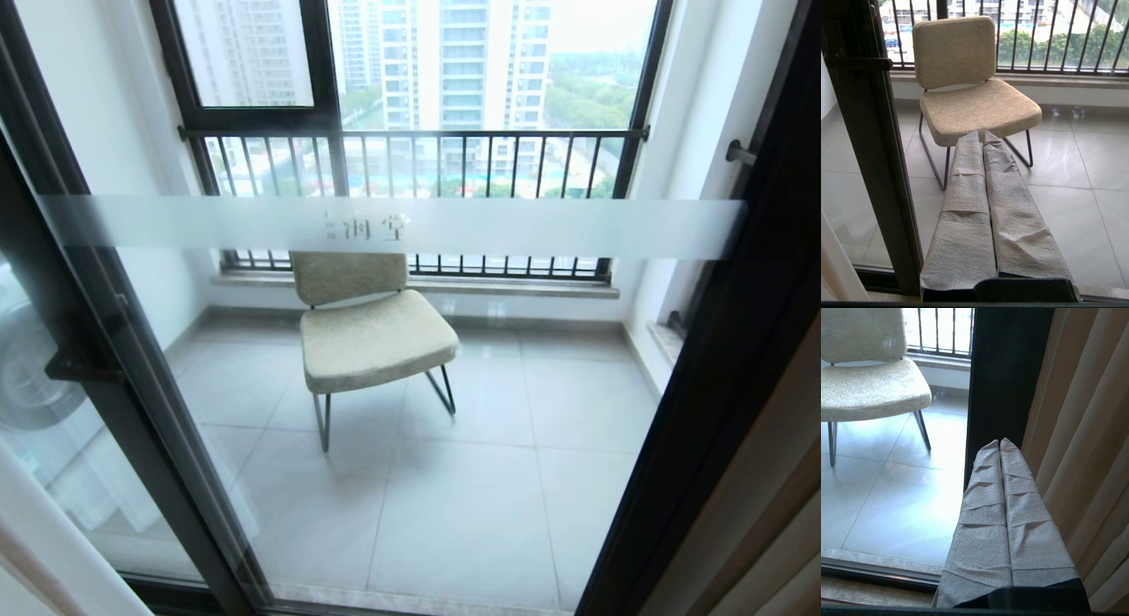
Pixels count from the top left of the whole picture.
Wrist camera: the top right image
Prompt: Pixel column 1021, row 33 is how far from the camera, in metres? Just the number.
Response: 2.10

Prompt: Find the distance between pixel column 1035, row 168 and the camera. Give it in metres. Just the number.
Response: 1.82

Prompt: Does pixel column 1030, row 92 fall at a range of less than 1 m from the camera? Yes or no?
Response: no

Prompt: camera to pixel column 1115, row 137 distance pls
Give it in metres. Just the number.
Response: 2.01

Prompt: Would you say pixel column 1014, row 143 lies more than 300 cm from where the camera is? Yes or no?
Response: no

